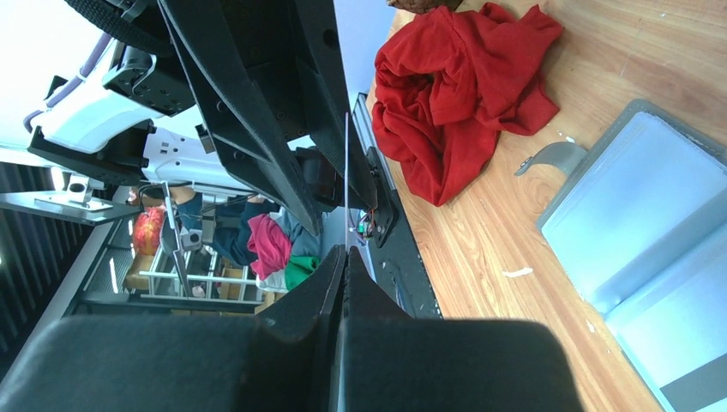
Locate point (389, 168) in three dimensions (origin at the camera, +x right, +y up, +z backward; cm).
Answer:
(4.7, 5.6, -58.7)

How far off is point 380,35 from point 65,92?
54.1 cm

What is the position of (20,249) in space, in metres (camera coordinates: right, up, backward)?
(-2.711, -0.362, -2.912)

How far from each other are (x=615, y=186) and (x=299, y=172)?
0.18 meters

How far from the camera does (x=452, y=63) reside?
351mm

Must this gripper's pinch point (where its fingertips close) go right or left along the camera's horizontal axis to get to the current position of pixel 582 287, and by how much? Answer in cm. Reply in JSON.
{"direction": "right", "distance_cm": 14.0}

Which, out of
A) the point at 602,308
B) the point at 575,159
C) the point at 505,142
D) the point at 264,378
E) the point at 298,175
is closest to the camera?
the point at 264,378

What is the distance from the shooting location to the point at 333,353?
0.147ft

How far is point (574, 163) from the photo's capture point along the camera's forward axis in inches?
9.70

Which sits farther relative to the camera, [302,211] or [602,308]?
[602,308]

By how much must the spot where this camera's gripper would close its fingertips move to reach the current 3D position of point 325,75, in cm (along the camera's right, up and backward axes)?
(-1.0, 7.9, -2.0)

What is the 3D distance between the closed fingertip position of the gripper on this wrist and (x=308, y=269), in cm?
82.5

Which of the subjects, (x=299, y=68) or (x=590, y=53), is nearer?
(x=299, y=68)

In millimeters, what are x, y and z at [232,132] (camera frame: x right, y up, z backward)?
(-63, 35, -181)

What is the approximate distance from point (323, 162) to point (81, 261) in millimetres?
3829

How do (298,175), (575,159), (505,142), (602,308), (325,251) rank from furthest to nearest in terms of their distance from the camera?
(325,251)
(505,142)
(575,159)
(602,308)
(298,175)

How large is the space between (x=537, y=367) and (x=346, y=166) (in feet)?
0.47

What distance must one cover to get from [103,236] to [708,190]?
419.7 cm

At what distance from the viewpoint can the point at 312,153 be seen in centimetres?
54.0

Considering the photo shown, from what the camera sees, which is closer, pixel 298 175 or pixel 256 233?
pixel 298 175

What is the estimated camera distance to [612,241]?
0.21 metres

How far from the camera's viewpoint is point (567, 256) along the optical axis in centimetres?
23.3

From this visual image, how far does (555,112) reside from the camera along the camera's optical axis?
0.889 feet

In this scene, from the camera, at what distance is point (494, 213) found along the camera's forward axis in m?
0.33

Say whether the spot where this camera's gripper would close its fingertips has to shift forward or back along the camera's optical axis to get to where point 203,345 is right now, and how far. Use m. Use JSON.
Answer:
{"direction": "back", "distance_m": 0.117}

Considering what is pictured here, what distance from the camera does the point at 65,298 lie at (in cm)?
324.2
